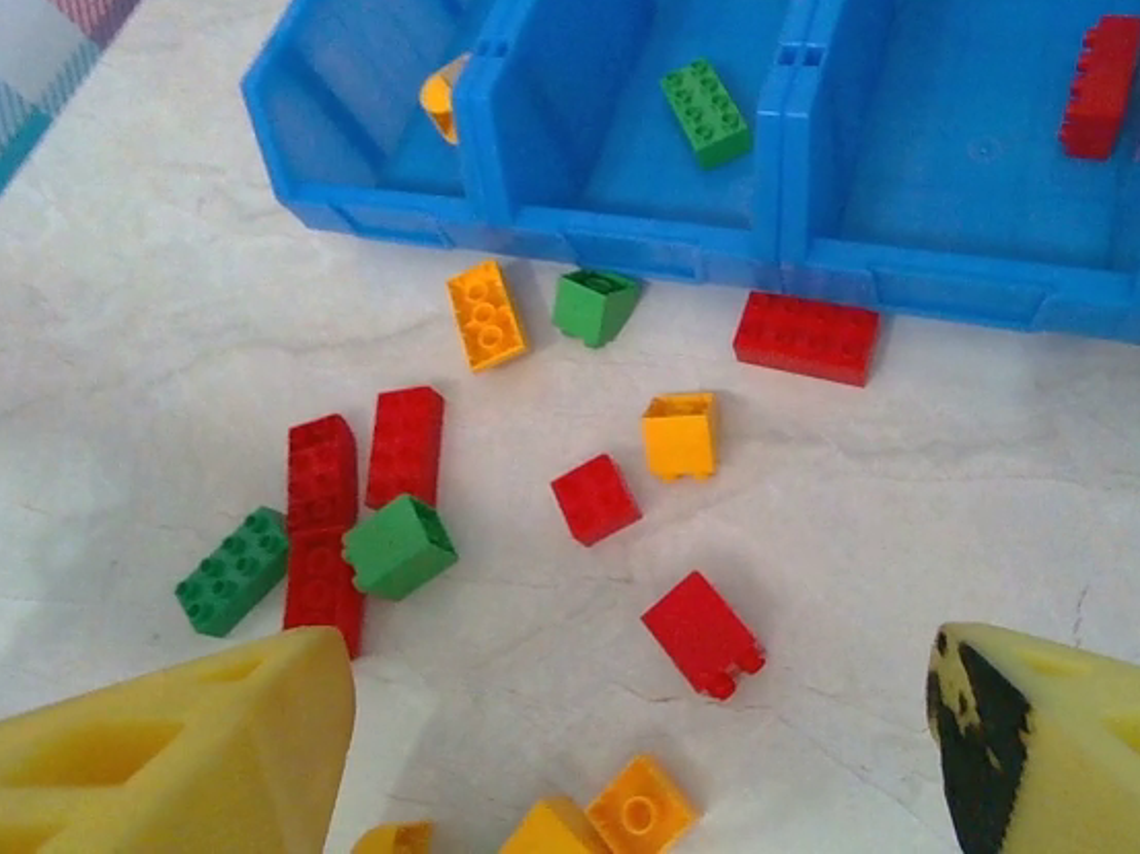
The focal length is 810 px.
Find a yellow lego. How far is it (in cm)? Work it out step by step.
Location: (490, 324)
Endpoints: (459, 326), (512, 305)
Apparent size = sqrt((512 - 459)^2 + (326 - 305)^2) = 57 px
True size: about 3.2 cm
Depth = focal length * true size / apparent size = 810 * 3.2 / 57 = 45.5 cm
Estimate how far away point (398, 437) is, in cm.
42.5
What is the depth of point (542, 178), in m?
0.437
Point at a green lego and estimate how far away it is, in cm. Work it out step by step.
Location: (225, 587)
Endpoints: (191, 620), (283, 528)
Apparent size = sqrt((283 - 191)^2 + (620 - 528)^2) = 130 px
True size: about 6.3 cm
Depth = focal length * true size / apparent size = 810 * 6.3 / 130 = 39.3 cm
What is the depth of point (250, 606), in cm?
42.3
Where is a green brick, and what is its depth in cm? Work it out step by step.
Location: (398, 546)
Endpoints: (355, 577), (439, 521)
Apparent size = sqrt((439 - 355)^2 + (577 - 521)^2) = 101 px
True size: about 4.7 cm
Depth = focal length * true size / apparent size = 810 * 4.7 / 101 = 37.7 cm
